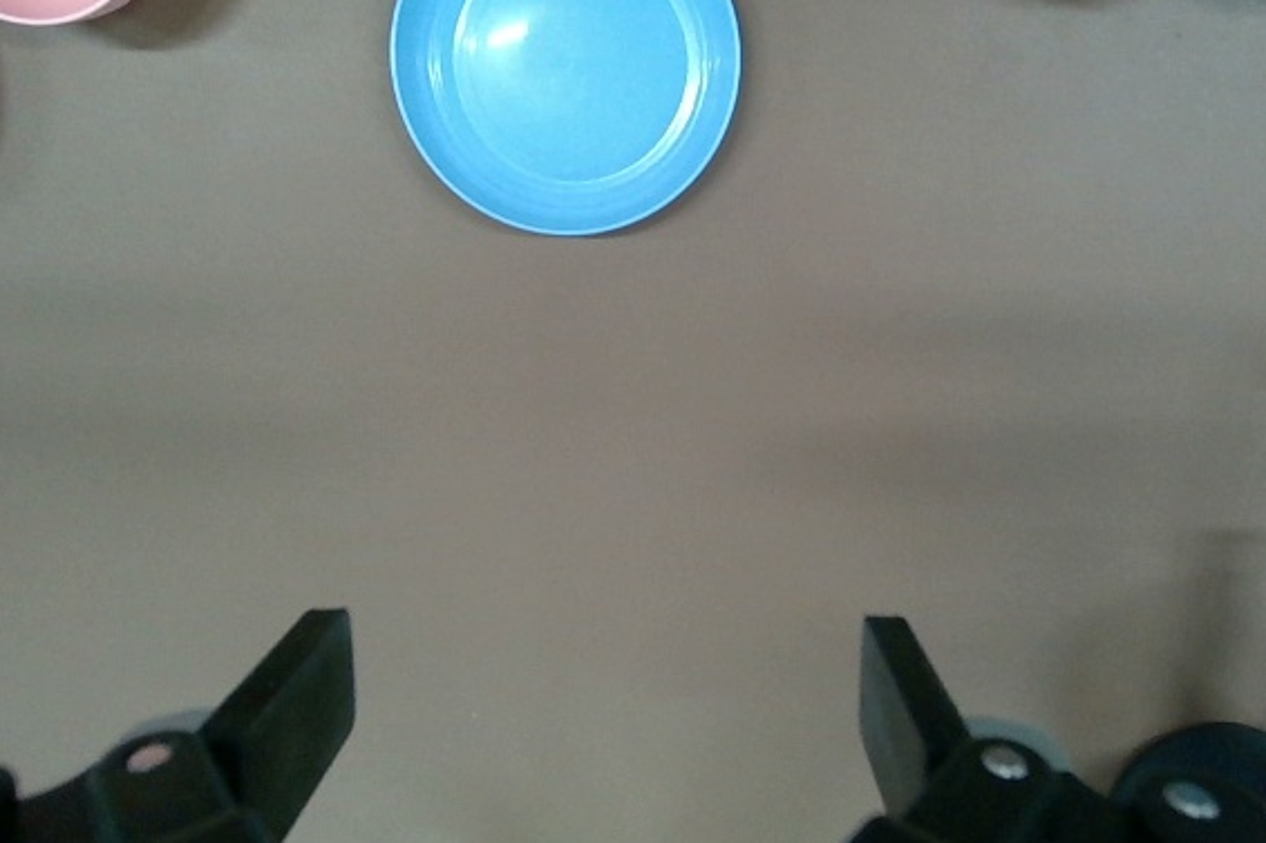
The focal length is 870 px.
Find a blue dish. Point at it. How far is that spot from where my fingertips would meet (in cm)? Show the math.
Where the fingertips would meet: pixel (615, 636), depth ≈ 16.4 cm
Blue dish: pixel (564, 43), depth ≈ 50.5 cm
Ahead = object depth - fingertip depth = 50.5 - 16.4 = 34.1 cm
Right of the fingertips ≈ -5.2 cm
Down from the fingertips ≈ -22.2 cm
Straight-line distance = √(ahead² + right² + down²) = √(34.1² + (-5.2)² + (-22.2)²) = 41.0 cm
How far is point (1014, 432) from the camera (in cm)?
56.3
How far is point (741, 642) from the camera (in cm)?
59.4
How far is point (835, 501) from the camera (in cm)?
57.2
